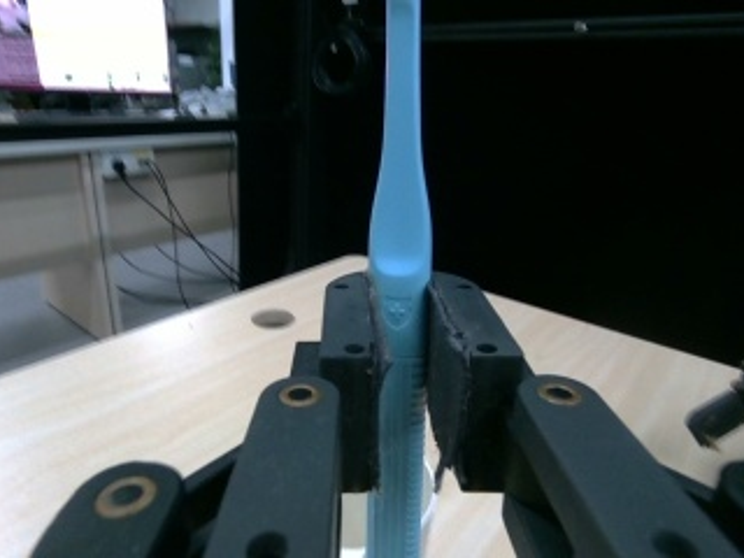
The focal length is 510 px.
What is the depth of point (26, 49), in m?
1.355
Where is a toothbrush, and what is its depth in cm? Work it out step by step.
Location: (398, 233)
Endpoints: (370, 279), (428, 279)
Size in the image = 428 - 370 = 58 px
Real size ≈ 1.1 cm
Depth = focal length * real size / size in the image = 510 * 1.1 / 58 = 9.7 cm
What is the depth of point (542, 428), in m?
0.064
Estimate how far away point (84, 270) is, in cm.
140.7
